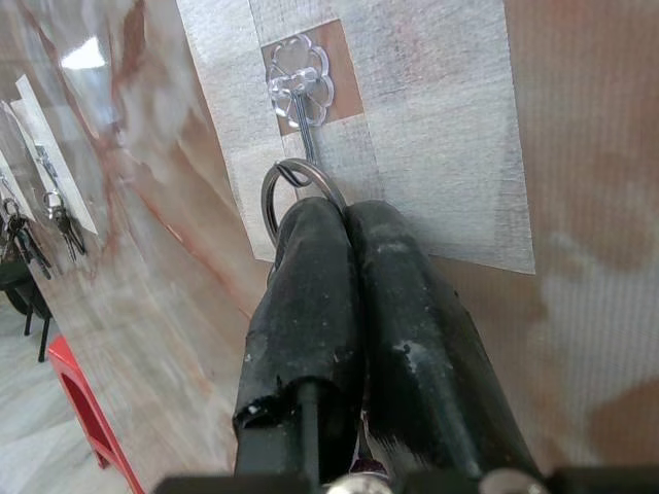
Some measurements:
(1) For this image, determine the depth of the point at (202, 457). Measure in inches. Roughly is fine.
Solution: I'd estimate 13 inches.
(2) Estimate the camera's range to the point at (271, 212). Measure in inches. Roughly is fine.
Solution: I'd estimate 5 inches.
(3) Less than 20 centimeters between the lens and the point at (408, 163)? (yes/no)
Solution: Yes
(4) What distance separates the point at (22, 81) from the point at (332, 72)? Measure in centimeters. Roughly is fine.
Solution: 28 centimeters
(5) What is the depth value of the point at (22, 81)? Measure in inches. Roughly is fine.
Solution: Estimated at 11 inches.
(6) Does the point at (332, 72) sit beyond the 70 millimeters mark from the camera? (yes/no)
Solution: Yes
